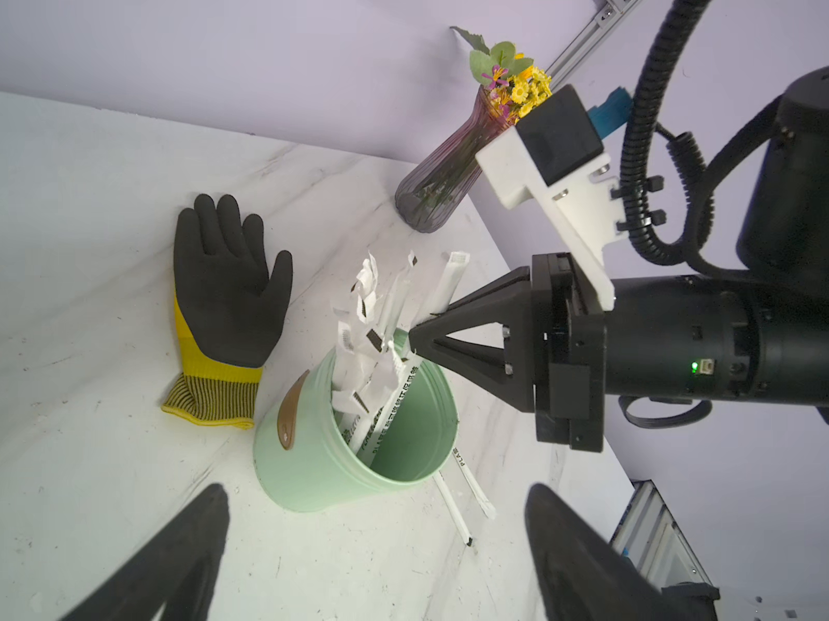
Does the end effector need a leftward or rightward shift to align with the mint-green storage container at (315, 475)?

Left

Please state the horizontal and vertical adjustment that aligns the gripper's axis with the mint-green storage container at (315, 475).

Left: 45 mm and down: 113 mm

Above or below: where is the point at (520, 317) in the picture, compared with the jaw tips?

Above

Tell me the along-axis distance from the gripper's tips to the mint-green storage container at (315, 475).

~99 mm

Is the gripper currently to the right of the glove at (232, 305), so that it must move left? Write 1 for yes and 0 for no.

1

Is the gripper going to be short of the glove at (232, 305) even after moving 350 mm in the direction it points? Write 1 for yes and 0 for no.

0

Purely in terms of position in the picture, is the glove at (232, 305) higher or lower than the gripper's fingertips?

Higher

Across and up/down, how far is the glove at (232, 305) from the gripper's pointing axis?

Left: 149 mm and down: 69 mm

